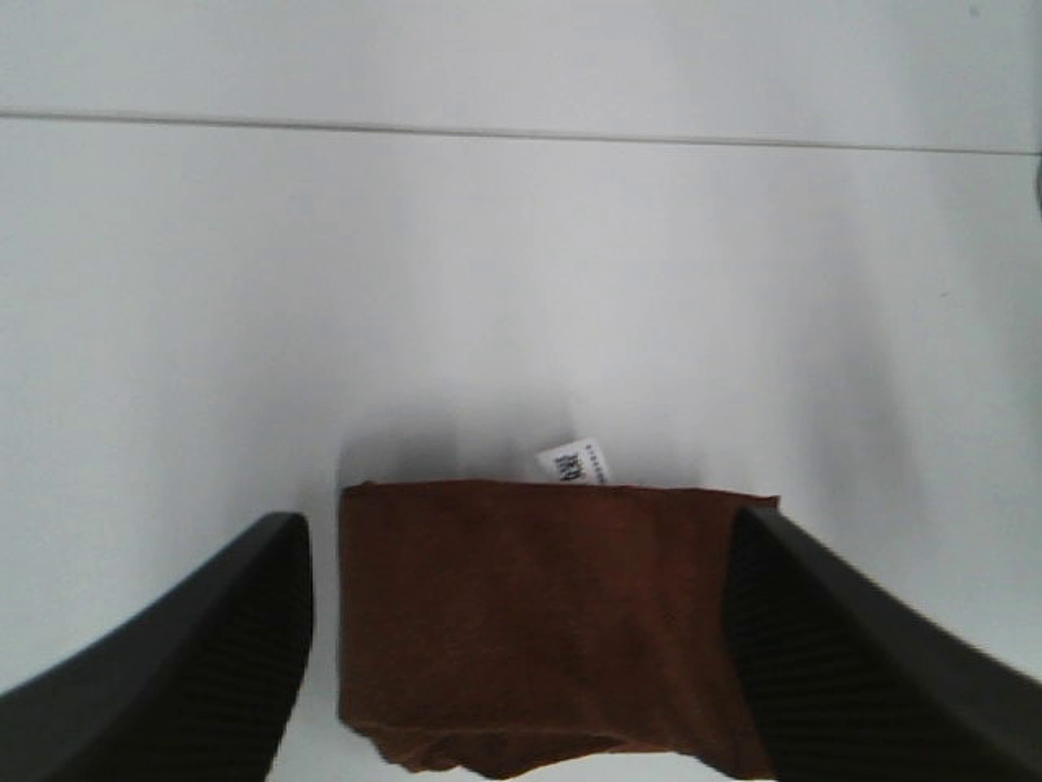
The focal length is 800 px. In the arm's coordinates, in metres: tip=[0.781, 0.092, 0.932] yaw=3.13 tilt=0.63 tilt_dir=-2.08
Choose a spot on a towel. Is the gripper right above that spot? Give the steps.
Towel: at (529, 626)
Going straight down, the gripper lands at: (355, 531)
Gap right in the picture ≈ 0.054 m
Gap up in the picture ≈ -0.028 m
Picture right, in the arm's axes = (cos(yaw), sin(yaw)) = (cos(3.13), sin(3.13)) = (-1.000, 0.012)
Picture up, in the arm's axes = (-sin(yaw), cos(yaw)) = (-0.012, -1.000)
Move = gap right × picture right + gap up × picture up = 0.054 × (-1.000, 0.012) + (-0.028) × (-0.012, -1.000) = (-0.054, 0.029) m
New position = tip + move = (0.781, 0.092) + (-0.054, 0.029) = (0.727, 0.121) m
Distance to move = √((-0.054)² + 0.029²) = 0.061 m
Lined up (within 0.02 m)? 0.061 ≥ 0.02, so no
